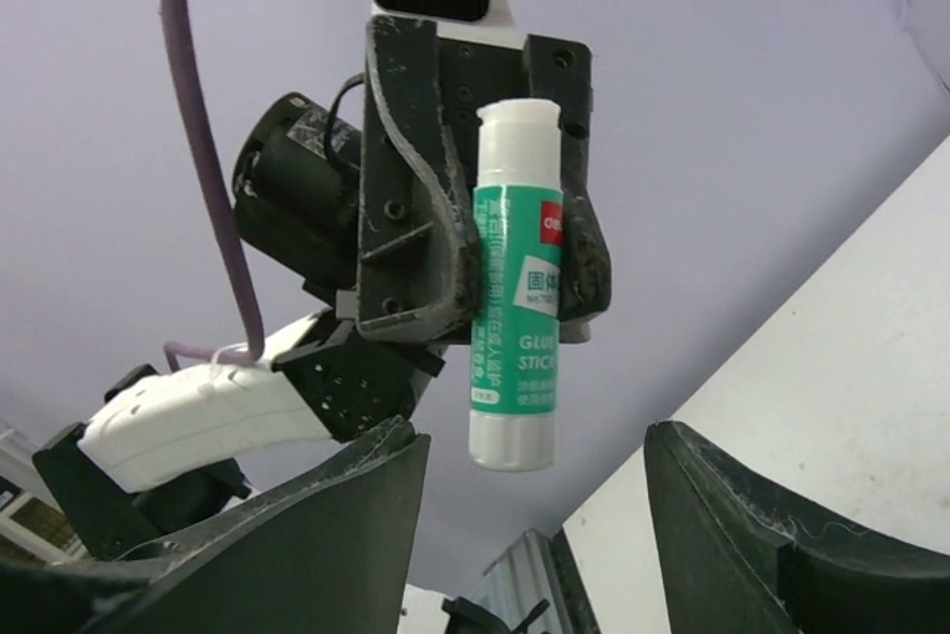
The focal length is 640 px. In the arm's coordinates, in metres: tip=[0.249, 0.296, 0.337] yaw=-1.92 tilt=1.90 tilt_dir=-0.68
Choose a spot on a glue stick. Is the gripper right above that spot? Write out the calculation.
Glue stick: pixel (516, 280)
Spot straight below the gripper: below the picture
Gap right in the picture ≈ 0.023 m
Gap up in the picture ≈ 0.000 m
Picture right, in the arm's axes = (cos(yaw), sin(yaw)) = (cos(-1.92), sin(-1.92)) = (-0.342, -0.940)
Picture up, in the arm's axes = (-sin(yaw), cos(yaw)) = (0.940, -0.342)
Move = gap right × picture right + gap up × picture up = 0.023 × (-0.342, -0.940) + 0.000 × (0.940, -0.342) = (-0.008, -0.022) m
Target = tip + move = (0.249, 0.296) + (-0.008, -0.022) = (0.241, 0.274) m
Length of the move = √((-0.008)² + (-0.022)²) = 0.023 m
Lined up (within 0.02 m)? 0.023 ≥ 0.02, so no
